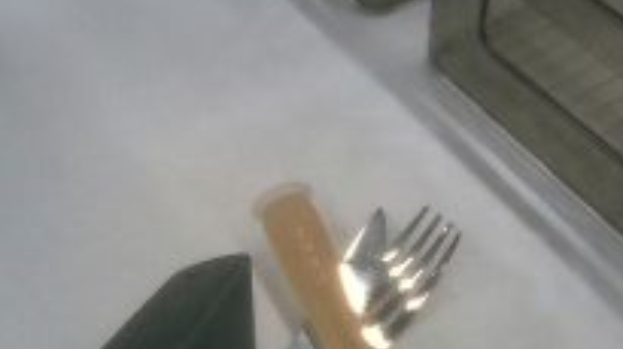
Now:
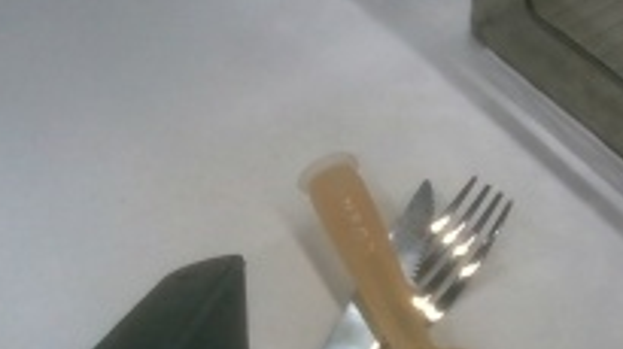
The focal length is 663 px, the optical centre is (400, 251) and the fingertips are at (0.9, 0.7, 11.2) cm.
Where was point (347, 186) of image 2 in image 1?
[301, 216]
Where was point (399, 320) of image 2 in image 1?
out of view
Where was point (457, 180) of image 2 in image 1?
[409, 209]
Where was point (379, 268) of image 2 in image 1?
[329, 298]
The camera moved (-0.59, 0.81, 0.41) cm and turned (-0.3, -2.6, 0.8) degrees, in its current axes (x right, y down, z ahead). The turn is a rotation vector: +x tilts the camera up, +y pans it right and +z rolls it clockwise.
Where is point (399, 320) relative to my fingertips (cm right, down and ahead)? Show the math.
Same point in image 1: out of view, so can't triangulate
Depth ≈ 19.2 cm
Right of the camera = (x - centre x) × depth / focal length = (399 - 400) × 19.2 / 663 = 0.0 cm
Down from the camera = (y - centre y) × depth / focal length = (320 - 251) × 19.2 / 663 = 2.0 cm
From the fingertips = (right, down, depth) - fingertips = (0.0, 2.0, 19.2) - (0.9, 0.7, 11.2) = (-0.9, 1.3, 8.0) cm
Between the fingers? no
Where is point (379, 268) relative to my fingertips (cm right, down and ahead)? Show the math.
Same point in image 1: (329, 298)
Lens distortion: small
Corrected for the turn = (329, 298) rotated by (0.3, 2.6, -0.8) degrees = (360, 295)
Disparity in y = 295 - 268 = 27 px
Pixels from centre = 295 - 251 = 44 px
Depth = (focal length × move down - pixels from centre × move ahead) / disparity = (663 × 0.81 - 44 × 0.41) / 27 = (537.03 - 18.04) / 27 = 518.99 / 27 = 19.2 cm
Right of the camera = (x - centre x) × depth / focal length = (379 - 400) × 19.2 / 663 = -0.6 cm
Down from the camera = (y - centre y) × depth / focal length = (268 - 251) × 19.2 / 663 = 0.5 cm
From the fingertips = (right, down, depth) - fingertips = (-0.6, 0.5, 19.2) - (0.9, 0.7, 11.2) = (-1.5, -0.2, 8.0) cm
Between the fingers? no
